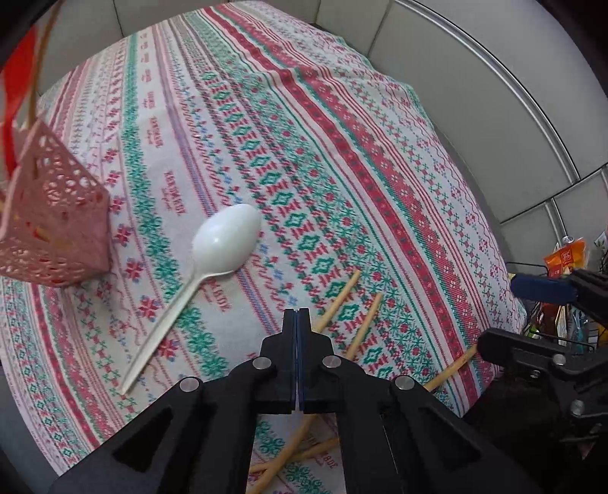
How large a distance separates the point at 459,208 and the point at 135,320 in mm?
291

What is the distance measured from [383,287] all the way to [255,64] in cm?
26.8

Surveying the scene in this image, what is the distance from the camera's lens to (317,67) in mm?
193

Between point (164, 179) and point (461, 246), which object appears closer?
point (164, 179)

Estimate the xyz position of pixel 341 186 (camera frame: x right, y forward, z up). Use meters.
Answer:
(0.034, 0.169, 0.053)

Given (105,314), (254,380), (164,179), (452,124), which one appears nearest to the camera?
(254,380)

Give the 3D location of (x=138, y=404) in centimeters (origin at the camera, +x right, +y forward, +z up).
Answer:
(-11.1, 11.0, -10.4)

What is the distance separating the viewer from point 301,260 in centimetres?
15.2

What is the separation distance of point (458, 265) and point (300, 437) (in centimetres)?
18.7

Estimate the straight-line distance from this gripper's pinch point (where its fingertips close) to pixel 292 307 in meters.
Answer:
0.014

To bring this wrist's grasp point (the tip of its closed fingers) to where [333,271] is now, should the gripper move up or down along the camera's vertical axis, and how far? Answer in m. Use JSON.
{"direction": "up", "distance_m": 0.025}

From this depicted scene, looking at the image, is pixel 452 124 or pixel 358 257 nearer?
pixel 358 257

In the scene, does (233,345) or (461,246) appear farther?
(461,246)

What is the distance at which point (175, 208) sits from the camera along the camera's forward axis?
0.146 m

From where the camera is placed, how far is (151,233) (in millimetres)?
139

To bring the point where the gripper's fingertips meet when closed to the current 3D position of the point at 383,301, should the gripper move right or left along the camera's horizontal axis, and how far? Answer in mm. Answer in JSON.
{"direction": "right", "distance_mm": 61}

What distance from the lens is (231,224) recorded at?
5.47 inches

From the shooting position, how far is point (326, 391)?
0.068 m

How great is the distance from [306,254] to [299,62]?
23.2 centimetres

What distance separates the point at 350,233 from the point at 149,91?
26.8cm

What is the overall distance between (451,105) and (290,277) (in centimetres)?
71.2

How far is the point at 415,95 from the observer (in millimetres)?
214

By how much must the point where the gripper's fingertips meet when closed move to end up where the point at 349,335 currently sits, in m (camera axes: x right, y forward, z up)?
(0.034, 0.015, -0.017)

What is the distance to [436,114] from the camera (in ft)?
1.739

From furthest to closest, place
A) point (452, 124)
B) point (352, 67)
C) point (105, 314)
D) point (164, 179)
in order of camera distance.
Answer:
point (452, 124) > point (352, 67) > point (164, 179) > point (105, 314)

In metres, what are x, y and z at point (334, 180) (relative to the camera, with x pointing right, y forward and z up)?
(0.028, 0.169, 0.058)

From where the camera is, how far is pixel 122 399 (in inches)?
4.25
